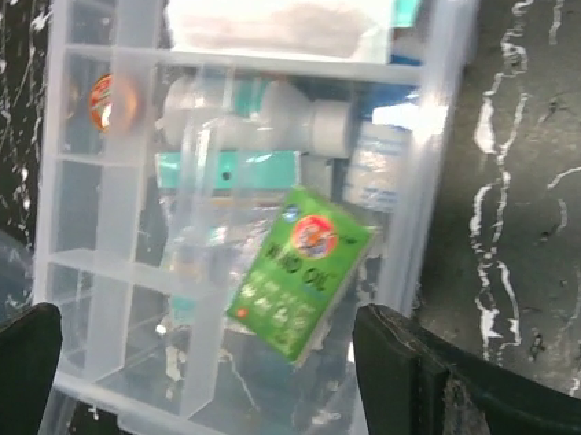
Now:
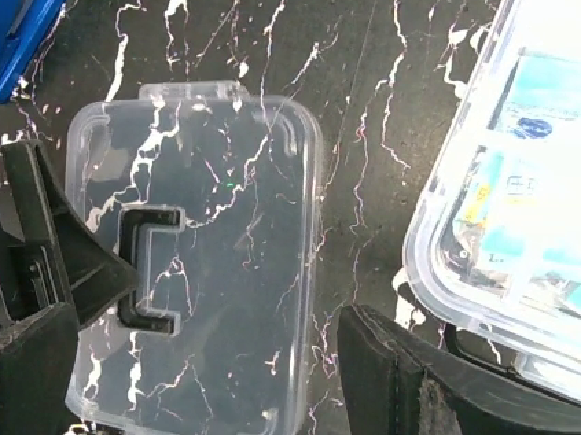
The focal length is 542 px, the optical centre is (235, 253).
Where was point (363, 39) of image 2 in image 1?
hidden
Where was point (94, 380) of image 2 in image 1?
out of view
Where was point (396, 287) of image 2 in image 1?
hidden
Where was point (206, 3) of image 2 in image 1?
out of view
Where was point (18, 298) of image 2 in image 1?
out of view
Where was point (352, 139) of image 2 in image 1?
hidden
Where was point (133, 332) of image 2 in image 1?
out of view
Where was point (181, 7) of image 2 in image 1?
out of view
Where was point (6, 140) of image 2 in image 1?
out of view
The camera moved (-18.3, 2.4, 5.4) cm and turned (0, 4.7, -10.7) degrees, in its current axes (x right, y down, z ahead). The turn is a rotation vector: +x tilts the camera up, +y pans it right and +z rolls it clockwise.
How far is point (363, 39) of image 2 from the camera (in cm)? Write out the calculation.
Same point in image 1: hidden, so can't triangulate
Estimated depth ≈ 31.0 cm
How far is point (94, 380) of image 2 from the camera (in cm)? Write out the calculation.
Same point in image 1: out of view, so can't triangulate
Estimated depth ≈ 38.9 cm
